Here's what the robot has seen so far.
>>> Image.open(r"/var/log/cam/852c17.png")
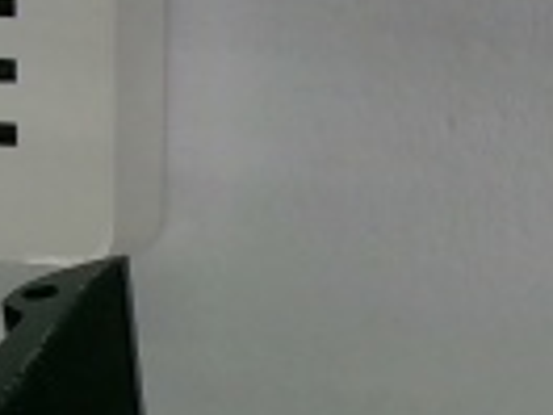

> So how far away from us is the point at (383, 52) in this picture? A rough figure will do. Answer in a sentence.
The z-distance from the camera to the point at (383, 52) is 9 inches.
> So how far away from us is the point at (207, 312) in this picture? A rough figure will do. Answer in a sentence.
The camera is separated from the point at (207, 312) by 9 inches.
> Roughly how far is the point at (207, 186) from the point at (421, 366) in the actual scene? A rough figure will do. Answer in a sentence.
The point at (207, 186) and the point at (421, 366) are 3 inches apart.
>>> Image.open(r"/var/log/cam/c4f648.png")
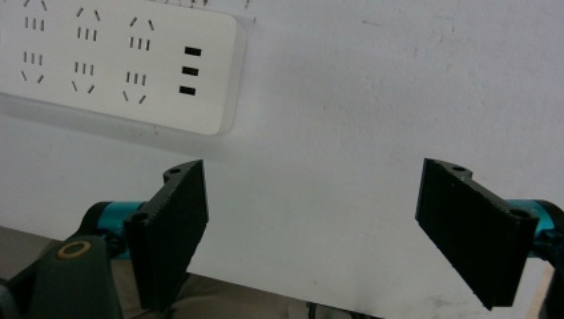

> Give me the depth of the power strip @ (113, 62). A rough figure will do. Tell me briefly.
The power strip @ (113, 62) sits 8 inches from the camera.
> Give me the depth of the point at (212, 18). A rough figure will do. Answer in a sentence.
Looking through the camera, the point at (212, 18) is about 8 inches away.
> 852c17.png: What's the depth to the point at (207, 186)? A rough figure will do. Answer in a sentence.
The point at (207, 186) has a depth from the camera of 9 inches.
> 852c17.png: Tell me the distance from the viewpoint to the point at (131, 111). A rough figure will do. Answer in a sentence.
The point at (131, 111) lies at roughly 8 inches from the camera.
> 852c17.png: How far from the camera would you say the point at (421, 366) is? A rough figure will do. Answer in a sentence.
The distance from the camera to the point at (421, 366) is 9 inches.
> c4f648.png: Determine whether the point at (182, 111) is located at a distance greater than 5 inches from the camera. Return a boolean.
True
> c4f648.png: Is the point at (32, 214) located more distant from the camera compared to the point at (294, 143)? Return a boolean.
True
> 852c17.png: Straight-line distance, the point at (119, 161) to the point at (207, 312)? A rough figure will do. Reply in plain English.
Straight-line distance, the point at (119, 161) to the point at (207, 312): 2 inches.
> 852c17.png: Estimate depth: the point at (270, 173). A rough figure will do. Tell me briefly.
The depth of the point at (270, 173) is 9 inches.
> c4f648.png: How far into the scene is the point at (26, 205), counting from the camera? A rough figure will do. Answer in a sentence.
The range from the camera to the point at (26, 205) is 11 inches.
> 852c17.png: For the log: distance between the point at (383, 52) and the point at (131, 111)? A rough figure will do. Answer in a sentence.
The distance separating the point at (383, 52) and the point at (131, 111) is roughly 2 inches.
